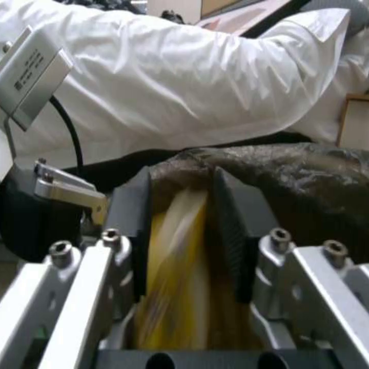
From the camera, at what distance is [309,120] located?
886 mm

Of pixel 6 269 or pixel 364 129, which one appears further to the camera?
pixel 364 129

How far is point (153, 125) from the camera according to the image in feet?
2.010

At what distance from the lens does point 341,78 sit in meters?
0.929

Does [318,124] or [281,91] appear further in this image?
[318,124]

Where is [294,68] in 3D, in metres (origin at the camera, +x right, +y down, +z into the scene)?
(0.314, -0.252, 0.744)

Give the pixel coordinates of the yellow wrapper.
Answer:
(176, 267)

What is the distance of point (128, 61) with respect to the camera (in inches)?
22.00

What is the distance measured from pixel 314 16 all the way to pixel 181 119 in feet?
1.586

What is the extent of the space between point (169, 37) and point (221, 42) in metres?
0.151

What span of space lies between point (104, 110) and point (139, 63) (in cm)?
11.8

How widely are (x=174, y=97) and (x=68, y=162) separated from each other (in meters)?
0.279

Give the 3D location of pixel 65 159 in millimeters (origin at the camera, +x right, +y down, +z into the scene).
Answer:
(-280, -43, 557)

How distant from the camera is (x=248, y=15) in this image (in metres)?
0.956

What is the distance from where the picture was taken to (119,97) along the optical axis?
0.561m

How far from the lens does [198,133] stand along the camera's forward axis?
676 mm

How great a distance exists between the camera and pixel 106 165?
62.7 cm
